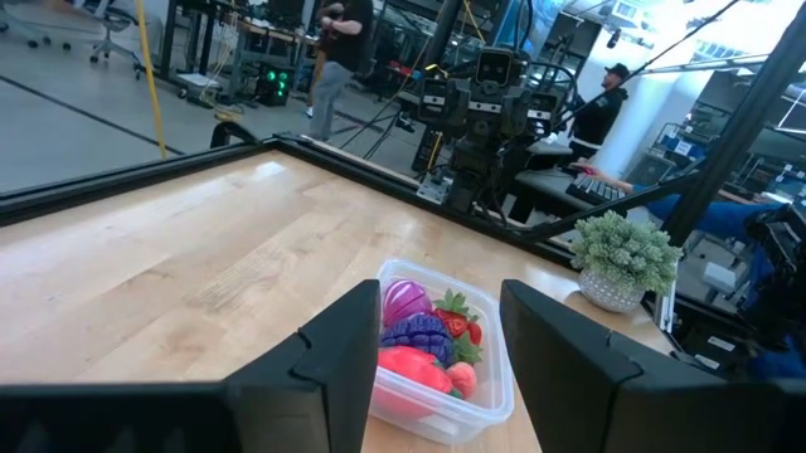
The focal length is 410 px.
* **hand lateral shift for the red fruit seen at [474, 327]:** 0.05 meters right
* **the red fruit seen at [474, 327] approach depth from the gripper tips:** 0.22 meters
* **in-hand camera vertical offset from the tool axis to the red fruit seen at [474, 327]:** 0.15 meters down
